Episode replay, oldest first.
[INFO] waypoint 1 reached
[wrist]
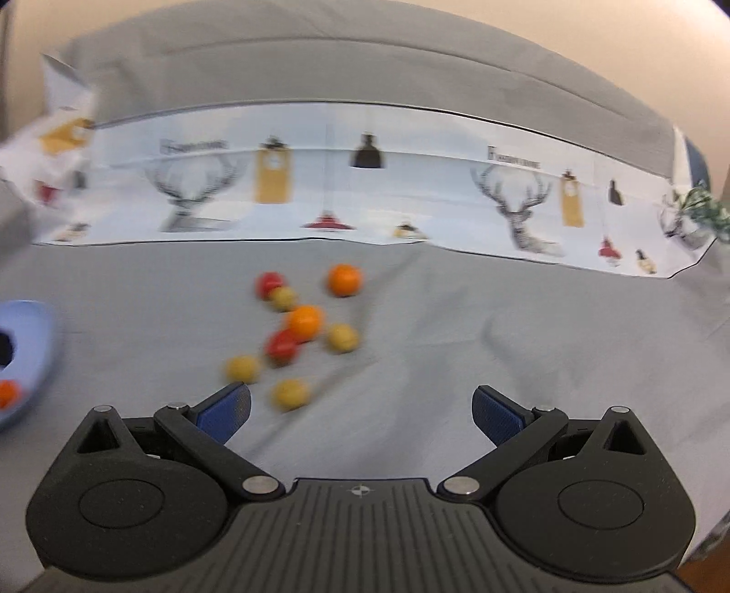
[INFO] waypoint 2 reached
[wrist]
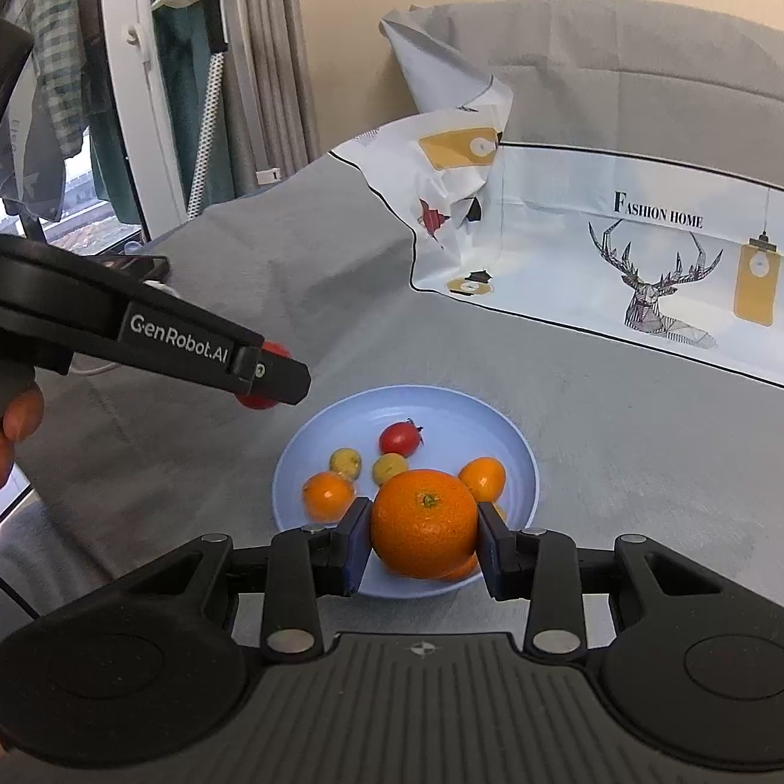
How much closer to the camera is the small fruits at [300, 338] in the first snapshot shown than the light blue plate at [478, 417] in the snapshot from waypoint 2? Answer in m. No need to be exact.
0.06
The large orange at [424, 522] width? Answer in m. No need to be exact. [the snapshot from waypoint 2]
0.03
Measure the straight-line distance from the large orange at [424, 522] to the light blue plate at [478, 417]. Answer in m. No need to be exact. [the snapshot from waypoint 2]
0.26
